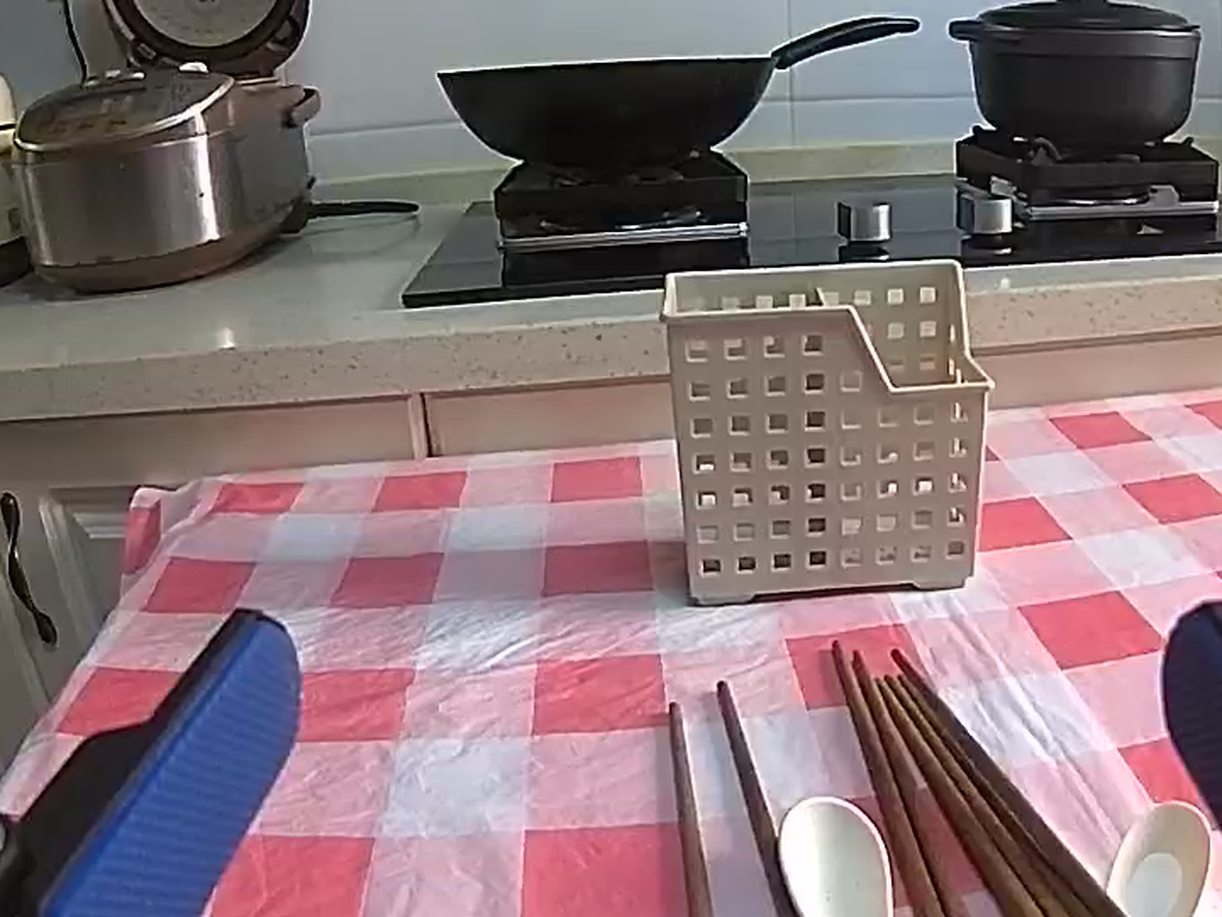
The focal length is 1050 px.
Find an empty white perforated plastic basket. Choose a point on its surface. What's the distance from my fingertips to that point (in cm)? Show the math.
Where the fingertips would meet: pixel (731, 598), depth ≈ 13.1 cm
Empty white perforated plastic basket: pixel (824, 429), depth ≈ 47.2 cm
Forward = object depth - fingertip depth = 47.2 - 13.1 = 34.1 cm
Right of the fingertips ≈ 4.2 cm
Down from the fingertips ≈ 1.2 cm
Total distance = √(forward² + right² + down²) = √(34.1² + 4.2² + 1.2²) = 34.4 cm
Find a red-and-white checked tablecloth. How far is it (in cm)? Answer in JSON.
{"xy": [570, 604], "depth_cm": 50.2}
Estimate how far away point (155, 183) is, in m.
0.798
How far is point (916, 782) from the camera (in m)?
0.356
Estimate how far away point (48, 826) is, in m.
0.068
